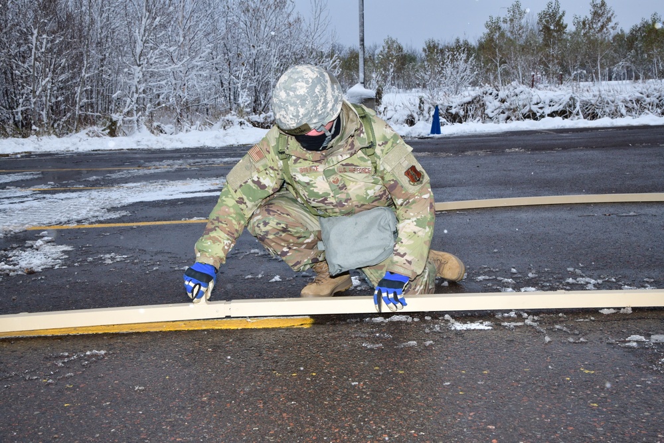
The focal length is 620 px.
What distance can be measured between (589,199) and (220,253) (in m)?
4.13

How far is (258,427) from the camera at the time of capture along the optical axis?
2096mm

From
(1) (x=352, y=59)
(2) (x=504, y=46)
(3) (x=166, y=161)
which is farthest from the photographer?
(1) (x=352, y=59)

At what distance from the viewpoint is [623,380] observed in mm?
2326

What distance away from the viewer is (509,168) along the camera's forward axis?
893cm

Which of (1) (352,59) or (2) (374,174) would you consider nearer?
(2) (374,174)

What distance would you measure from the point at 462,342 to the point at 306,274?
1445 mm

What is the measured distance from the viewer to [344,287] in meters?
3.61

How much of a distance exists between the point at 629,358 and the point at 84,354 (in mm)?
2350

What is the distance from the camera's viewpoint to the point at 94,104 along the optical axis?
2438 cm

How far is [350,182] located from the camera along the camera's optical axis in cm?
303

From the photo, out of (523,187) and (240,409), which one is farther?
(523,187)

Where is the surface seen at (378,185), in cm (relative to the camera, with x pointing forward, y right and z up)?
(309, 23, 18)

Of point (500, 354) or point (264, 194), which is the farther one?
point (264, 194)

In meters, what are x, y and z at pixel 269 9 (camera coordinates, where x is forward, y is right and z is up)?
(24.52, -2.49, 8.42)

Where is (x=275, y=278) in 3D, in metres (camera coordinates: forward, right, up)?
(3.87, -0.36, -0.36)

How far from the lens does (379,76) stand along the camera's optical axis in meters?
32.0

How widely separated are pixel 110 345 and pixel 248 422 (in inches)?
42.1

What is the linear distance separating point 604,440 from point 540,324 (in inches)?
38.8

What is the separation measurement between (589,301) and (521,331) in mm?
410

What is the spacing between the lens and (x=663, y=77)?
36.5 metres

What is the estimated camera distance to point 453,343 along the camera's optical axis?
273 centimetres

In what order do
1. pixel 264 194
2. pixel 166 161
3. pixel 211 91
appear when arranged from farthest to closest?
pixel 211 91 > pixel 166 161 > pixel 264 194
